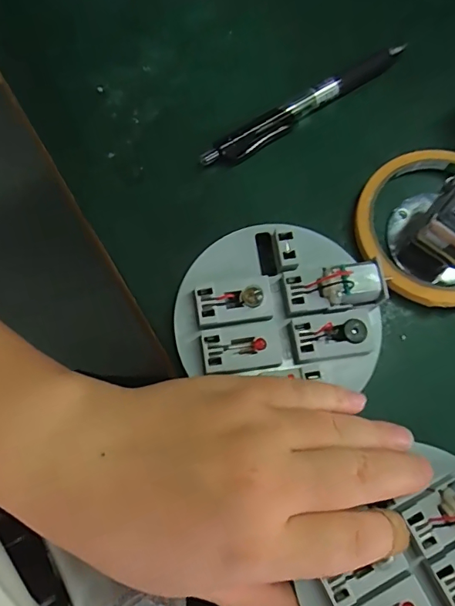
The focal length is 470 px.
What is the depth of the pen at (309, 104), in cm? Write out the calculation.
Edges: (204, 166), (402, 45)
Physical span parallel to the image plane ≈ 13.7 cm
Span in the image = √((402 - 204)² + (166 - 45)²) = 232 px
Depth = focal length · physical span / span in the image = 470 · 13.7 / 232 = 27.8 cm
